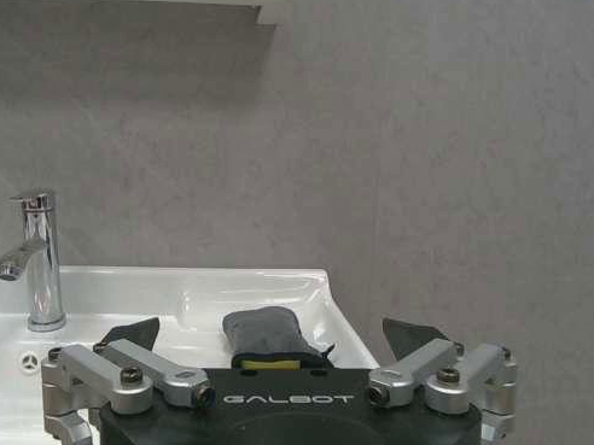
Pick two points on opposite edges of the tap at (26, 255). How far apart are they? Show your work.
Physical size: about 19.0 cm
Edge pixels: (21, 193), (33, 330)
Apparent size = sqrt((33 - 21)^2 + (330 - 193)^2) = 138 px
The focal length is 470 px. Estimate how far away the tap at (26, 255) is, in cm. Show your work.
Distance = focal length * physical size / apparent size = 470 * 19.0 / 138 = 64.7 cm
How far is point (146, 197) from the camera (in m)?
0.703
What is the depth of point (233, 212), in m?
0.716
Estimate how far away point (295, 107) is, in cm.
69.9
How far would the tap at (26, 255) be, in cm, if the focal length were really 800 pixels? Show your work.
Distance = focal length * physical size / apparent size = 800 * 19.0 / 138 = 110.1 cm
